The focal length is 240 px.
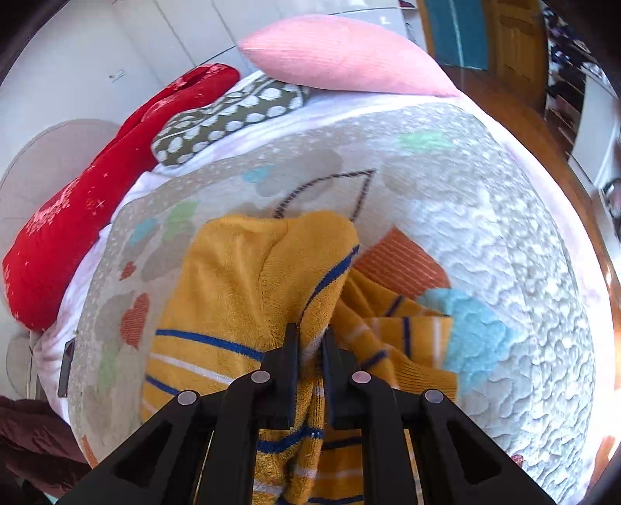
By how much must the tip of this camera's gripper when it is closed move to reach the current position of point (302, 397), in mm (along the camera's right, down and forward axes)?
(-3, 25, -27)

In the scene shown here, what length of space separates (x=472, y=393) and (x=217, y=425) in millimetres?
173

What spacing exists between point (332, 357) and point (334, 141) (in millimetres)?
328

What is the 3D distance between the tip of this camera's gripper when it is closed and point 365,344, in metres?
0.036

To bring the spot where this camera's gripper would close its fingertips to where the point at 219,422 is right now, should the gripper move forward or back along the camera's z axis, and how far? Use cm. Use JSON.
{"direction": "back", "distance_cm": 7.5}

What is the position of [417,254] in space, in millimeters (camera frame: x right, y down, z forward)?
(99, -12, 197)

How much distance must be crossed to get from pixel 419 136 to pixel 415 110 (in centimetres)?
9.8

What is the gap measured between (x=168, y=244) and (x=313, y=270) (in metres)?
0.315

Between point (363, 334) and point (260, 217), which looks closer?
point (363, 334)

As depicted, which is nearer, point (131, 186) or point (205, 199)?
point (205, 199)

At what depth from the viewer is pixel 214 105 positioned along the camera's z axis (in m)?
0.501

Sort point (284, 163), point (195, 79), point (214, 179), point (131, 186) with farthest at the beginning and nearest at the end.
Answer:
point (195, 79) > point (131, 186) > point (214, 179) > point (284, 163)

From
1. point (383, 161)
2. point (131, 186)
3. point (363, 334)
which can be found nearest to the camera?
point (363, 334)

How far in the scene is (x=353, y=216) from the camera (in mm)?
244

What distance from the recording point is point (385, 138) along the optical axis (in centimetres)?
29.3

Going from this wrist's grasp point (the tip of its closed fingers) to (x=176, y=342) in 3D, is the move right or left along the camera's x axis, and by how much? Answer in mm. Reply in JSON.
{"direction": "left", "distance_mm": 99}

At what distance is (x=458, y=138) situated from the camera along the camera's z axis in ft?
0.820

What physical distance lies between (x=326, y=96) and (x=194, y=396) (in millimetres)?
605

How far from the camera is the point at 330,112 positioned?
0.402 meters

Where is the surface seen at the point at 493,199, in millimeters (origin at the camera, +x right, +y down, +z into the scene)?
(198, -73, 188)

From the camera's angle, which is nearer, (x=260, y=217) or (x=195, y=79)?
(x=260, y=217)

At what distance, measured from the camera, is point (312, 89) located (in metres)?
0.479

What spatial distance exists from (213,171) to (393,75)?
386 mm

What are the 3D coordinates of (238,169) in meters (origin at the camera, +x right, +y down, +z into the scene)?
(-0.115, -0.170, 0.375)

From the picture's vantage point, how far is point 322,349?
0.103 m

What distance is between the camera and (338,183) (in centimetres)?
26.9

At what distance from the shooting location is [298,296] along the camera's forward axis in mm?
136
